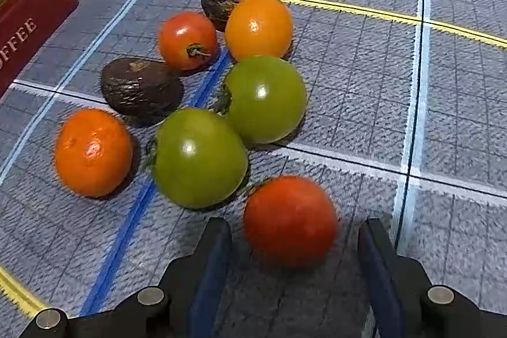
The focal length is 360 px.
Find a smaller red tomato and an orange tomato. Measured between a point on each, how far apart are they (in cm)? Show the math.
Smaller red tomato: at (186, 41), depth: about 16.7 cm
Orange tomato: at (257, 27), depth: about 16.2 cm
Offset in the image plane: about 3.6 cm
Depth offset = 16.7 - 16.2 = 0.5 cm
Straight-line distance = sqrt(offset in the image plane^2 + depth offset^2) = sqrt(3.6^2 + 0.5^2) = 3.6 cm
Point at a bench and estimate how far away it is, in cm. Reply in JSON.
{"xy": [499, 88], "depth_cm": 16.6}
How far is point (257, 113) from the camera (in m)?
0.13
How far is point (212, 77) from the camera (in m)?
0.18
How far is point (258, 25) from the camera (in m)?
0.16
